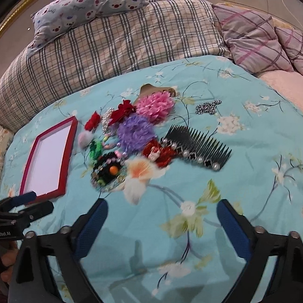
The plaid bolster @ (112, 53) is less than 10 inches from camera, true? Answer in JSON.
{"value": false}
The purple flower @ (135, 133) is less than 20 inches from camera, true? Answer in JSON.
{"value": true}
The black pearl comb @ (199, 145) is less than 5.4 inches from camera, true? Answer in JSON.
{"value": false}
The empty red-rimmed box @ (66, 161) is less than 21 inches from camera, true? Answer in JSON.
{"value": true}
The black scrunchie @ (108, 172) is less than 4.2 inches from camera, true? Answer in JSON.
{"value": false}
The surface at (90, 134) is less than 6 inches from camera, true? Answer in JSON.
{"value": false}
